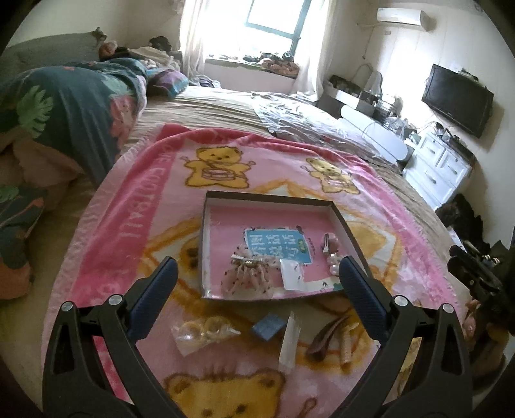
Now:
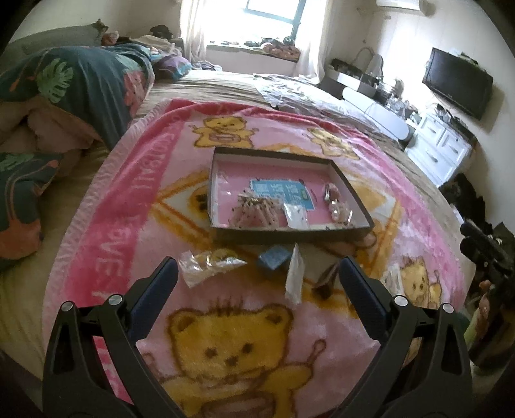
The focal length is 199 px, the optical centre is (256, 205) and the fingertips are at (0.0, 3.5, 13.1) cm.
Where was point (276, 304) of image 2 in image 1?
[270, 369]
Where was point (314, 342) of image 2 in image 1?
[305, 401]
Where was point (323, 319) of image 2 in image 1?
[314, 380]
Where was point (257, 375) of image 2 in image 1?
out of view
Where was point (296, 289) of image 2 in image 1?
[290, 358]
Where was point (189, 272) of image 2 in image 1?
[183, 340]
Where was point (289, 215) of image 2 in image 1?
[285, 275]
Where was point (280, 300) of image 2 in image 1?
[274, 365]
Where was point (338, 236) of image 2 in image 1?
[335, 295]
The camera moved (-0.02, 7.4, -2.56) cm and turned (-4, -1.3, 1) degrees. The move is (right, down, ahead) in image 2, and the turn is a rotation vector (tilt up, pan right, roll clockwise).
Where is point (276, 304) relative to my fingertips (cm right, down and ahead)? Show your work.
In image 1: (270, 369)
Lens distortion: too large to triangulate
Depth by eye ~ 23.5 cm
Right of the camera ~ 2.6 cm
Down from the camera ~ 13.0 cm
From the fingertips = (right, down, depth) - fingertips = (2.6, 13.0, 23.5) - (0.0, 3.5, 13.1) = (2.6, 9.5, 10.4) cm
Would closing now pinch that exact spot? no
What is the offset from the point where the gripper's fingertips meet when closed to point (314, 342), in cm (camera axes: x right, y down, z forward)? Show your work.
In image 1: (305, 401)
Lens distortion: too large to triangulate
Depth by eye ~ 20.0 cm
Right of the camera ~ 7.3 cm
Down from the camera ~ 17.5 cm
From the fingertips = (right, down, depth) - fingertips = (7.3, 17.5, 20.0) - (0.0, 3.5, 13.1) = (7.3, 14.0, 6.9) cm
Would closing now pinch that exact spot? no
